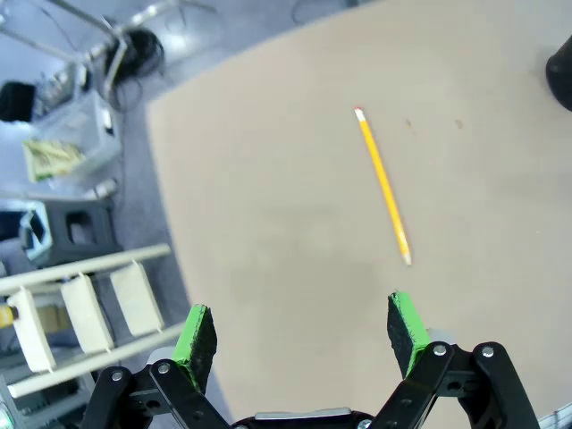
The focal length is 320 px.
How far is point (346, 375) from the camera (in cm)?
34.4
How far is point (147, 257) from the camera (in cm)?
133.2
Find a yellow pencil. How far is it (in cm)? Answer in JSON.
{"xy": [384, 182], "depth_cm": 33.0}
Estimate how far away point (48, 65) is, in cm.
190.8
